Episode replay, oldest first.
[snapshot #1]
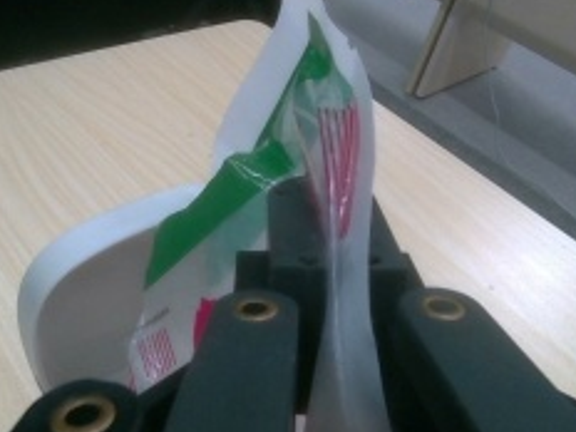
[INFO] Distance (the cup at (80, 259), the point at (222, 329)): 76 mm
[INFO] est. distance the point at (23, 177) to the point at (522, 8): 1551 mm
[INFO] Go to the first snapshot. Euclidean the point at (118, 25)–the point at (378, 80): 1251 mm
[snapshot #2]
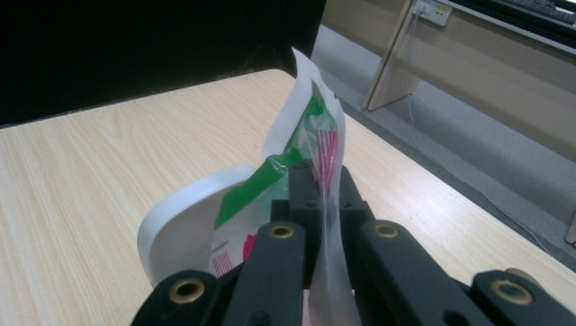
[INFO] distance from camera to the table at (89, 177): 341 mm
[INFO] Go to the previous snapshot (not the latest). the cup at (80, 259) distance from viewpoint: 132 mm
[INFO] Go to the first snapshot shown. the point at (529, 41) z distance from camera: 1566 mm
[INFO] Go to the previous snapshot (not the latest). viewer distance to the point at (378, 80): 1942 mm
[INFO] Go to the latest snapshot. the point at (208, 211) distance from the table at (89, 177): 292 mm
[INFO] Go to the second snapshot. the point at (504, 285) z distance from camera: 56 mm
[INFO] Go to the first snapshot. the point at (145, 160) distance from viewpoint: 419 mm
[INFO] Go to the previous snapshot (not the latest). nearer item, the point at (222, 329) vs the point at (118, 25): The point at (222, 329)
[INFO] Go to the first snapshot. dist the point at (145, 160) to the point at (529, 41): 1482 mm
